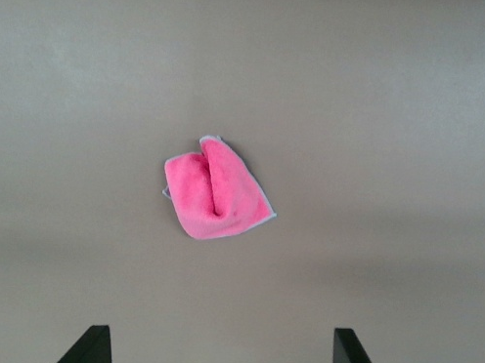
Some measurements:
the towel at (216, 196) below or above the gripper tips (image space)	Above
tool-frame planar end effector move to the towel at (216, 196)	Left: 33mm and up: 21mm
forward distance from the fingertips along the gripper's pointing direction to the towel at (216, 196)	361mm
